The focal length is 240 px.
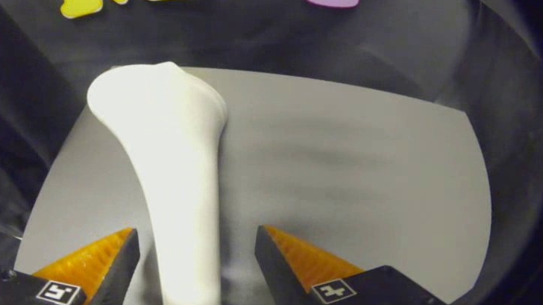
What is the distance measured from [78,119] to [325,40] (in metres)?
0.558

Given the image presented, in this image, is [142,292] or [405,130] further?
[405,130]

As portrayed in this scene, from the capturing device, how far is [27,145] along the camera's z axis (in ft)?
0.443

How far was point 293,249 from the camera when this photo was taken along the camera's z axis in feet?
0.400

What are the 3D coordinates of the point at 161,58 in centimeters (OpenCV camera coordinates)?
(-24.7, -25.8, 49.4)

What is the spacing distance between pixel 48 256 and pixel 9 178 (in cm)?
9.1

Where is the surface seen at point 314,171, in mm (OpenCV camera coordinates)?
(41, 21, 228)

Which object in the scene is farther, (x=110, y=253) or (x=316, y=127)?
(x=316, y=127)

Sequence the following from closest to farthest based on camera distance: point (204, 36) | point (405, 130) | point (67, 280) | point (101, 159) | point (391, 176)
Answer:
point (67, 280) < point (101, 159) < point (391, 176) < point (405, 130) < point (204, 36)

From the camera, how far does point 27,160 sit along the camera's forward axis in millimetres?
140

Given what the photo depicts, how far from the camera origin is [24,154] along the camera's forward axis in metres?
0.134

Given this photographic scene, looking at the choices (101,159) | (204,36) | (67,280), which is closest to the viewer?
(67,280)

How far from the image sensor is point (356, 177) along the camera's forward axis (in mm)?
231

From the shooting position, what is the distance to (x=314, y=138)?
0.823 feet

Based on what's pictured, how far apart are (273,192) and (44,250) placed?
221mm

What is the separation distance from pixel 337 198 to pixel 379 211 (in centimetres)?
4.8

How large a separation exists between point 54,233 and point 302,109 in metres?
0.294

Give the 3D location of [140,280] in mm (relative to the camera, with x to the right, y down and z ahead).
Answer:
(-91, 117, 144)

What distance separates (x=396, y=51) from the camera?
543 mm

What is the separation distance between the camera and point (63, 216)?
0.152 meters

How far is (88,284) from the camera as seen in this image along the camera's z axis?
6.4 centimetres

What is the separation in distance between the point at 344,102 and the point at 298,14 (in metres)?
0.325

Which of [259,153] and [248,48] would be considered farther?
[248,48]
